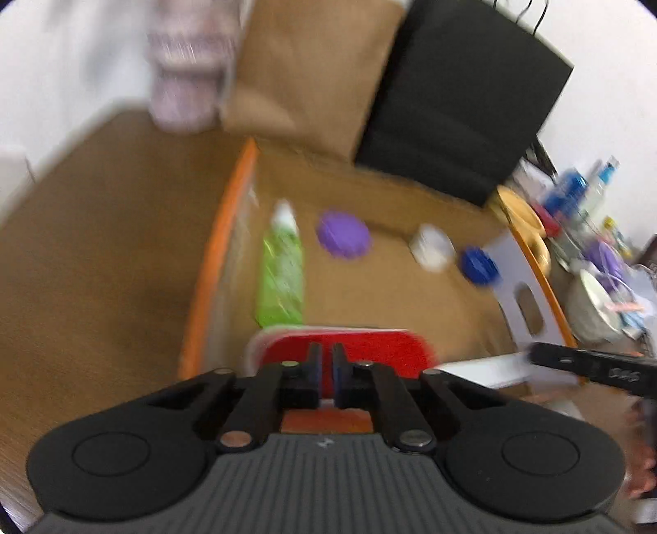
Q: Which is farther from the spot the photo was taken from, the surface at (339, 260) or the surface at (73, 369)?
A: the surface at (339, 260)
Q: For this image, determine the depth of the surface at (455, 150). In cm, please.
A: 41.1 cm
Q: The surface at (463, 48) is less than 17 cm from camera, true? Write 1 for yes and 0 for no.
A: 0
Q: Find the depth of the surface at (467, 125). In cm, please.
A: 38.0 cm
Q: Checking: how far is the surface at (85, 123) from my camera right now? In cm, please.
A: 42.6 cm
